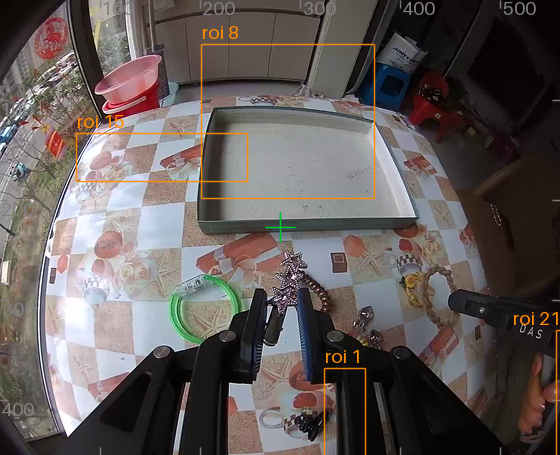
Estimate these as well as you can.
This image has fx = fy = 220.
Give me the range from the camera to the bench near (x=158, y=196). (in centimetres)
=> 25.9
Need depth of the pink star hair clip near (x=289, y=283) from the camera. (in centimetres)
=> 13.3
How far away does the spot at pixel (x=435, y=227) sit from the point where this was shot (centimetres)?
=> 30.9
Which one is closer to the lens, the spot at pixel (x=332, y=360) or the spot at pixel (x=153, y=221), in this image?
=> spot at pixel (x=332, y=360)
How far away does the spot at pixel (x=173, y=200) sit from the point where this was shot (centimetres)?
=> 26.1
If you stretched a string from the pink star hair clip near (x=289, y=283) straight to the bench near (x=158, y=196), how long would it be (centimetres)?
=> 23.3
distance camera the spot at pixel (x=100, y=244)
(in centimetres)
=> 22.0
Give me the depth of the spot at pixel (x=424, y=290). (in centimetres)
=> 25.8
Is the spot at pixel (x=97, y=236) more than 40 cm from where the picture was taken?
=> no
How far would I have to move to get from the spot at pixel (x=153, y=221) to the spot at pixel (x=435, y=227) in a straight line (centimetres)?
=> 44.1
